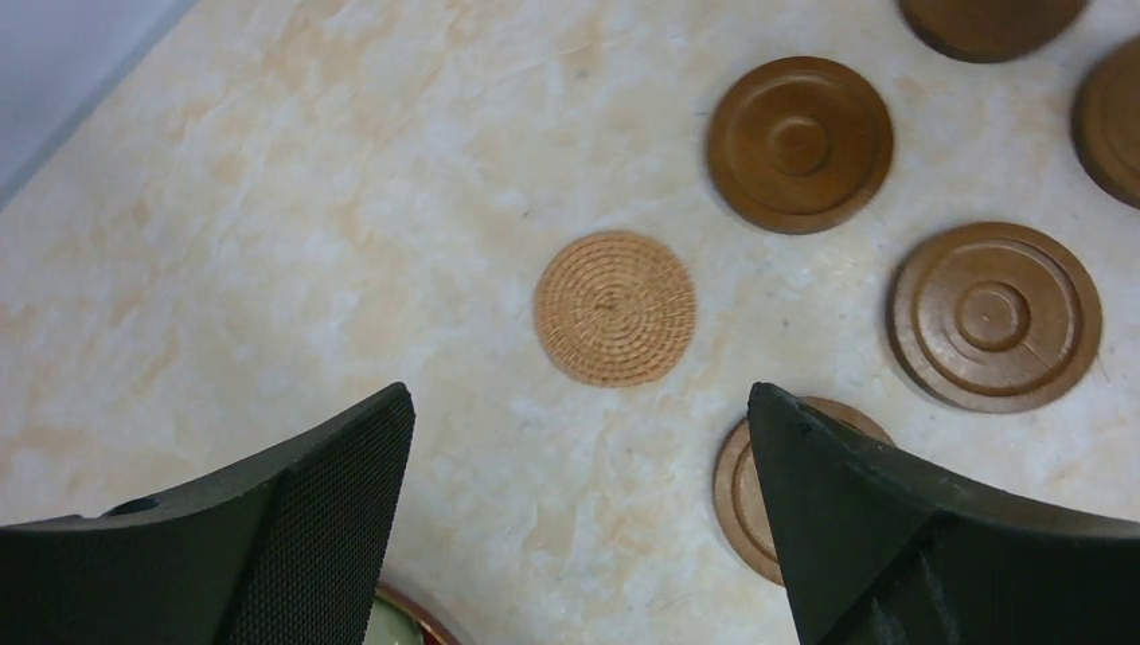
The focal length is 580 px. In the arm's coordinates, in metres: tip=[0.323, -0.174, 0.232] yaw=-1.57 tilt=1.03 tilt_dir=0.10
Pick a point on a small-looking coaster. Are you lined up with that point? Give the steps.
Small-looking coaster: at (615, 301)
Spot straight below the gripper: (637, 405)
Offset right in the picture ≈ -0.013 m
Offset up in the picture ≈ 0.063 m
Picture right, in the arm's axes = (cos(yaw), sin(yaw)) = (cos(-1.57), sin(-1.57)) = (0.001, -1.000)
Picture up, in the arm's axes = (-sin(yaw), cos(yaw)) = (1.000, 0.001)
Move = offset right · picture right + offset up · picture up = -0.013 · (0.001, -1.000) + 0.063 · (1.000, 0.001) = (0.063, 0.013) m
Target = tip + move = (0.323, -0.174) + (0.063, 0.013) = (0.386, -0.161) m
Distance to move = √(0.063² + 0.013²) = 0.064 m
Lined up (within 0.02 m)? 0.064 ≥ 0.02, so no
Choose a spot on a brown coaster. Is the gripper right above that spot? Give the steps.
Brown coaster: at (801, 135)
Spot straight below the gripper: (637, 405)
Offset right in the picture ≈ 0.104 m
Offset up in the picture ≈ 0.164 m
Picture right, in the arm's axes = (cos(yaw), sin(yaw)) = (cos(-1.57), sin(-1.57)) = (0.001, -1.000)
Picture up, in the arm's axes = (-sin(yaw), cos(yaw)) = (1.000, 0.001)
Move = offset right · picture right + offset up · picture up = 0.104 · (0.001, -1.000) + 0.164 · (1.000, 0.001) = (0.164, -0.104) m
Target = tip + move = (0.323, -0.174) + (0.164, -0.104) = (0.487, -0.278) m
Distance to move = √(0.164² + (-0.104)²) = 0.194 m
Lined up (within 0.02 m)? 0.194 ≥ 0.02, so no
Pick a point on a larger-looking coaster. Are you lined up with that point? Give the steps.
Larger-looking coaster: at (1105, 108)
Spot straight below the gripper: (637, 405)
Offset right in the picture ≈ 0.270 m
Offset up in the picture ≈ 0.168 m
Picture right, in the arm's axes = (cos(yaw), sin(yaw)) = (cos(-1.57), sin(-1.57)) = (0.001, -1.000)
Picture up, in the arm's axes = (-sin(yaw), cos(yaw)) = (1.000, 0.001)
Move = offset right · picture right + offset up · picture up = 0.270 · (0.001, -1.000) + 0.168 · (1.000, 0.001) = (0.168, -0.270) m
Target = tip + move = (0.323, -0.174) + (0.168, -0.270) = (0.491, -0.444) m
Distance to move = √(0.168² + (-0.270)²) = 0.318 m
Lined up (within 0.02 m)? 0.318 ≥ 0.02, so no
